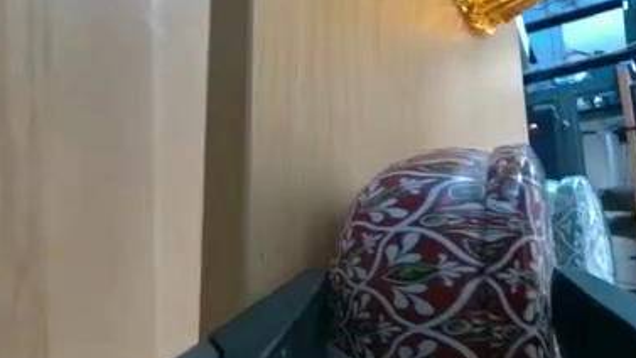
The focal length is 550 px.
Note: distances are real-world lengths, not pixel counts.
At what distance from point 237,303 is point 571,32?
3.70 meters

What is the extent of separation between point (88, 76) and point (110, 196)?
52mm

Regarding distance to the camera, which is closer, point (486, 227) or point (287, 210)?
point (486, 227)

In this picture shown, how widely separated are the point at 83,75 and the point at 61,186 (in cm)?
5.0

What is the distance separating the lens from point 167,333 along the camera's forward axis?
0.840ft

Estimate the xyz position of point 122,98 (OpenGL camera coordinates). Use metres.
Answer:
(-0.086, 0.036, -0.259)

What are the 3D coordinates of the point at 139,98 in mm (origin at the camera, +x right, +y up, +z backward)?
(-81, 37, -266)

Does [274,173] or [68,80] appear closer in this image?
[274,173]

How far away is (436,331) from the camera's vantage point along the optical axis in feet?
0.27

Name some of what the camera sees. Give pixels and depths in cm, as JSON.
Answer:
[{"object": "mauve patterned holder", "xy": [439, 303], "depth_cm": 8.4}]

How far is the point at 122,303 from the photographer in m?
0.24

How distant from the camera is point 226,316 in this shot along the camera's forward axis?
0.10 metres

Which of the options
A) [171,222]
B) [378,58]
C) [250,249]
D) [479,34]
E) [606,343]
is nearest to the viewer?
[606,343]

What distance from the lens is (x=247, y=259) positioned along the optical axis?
0.10 metres

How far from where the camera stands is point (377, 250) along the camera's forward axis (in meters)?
0.09

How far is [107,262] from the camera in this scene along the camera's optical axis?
24.0cm

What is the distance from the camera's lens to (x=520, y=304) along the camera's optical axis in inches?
3.12
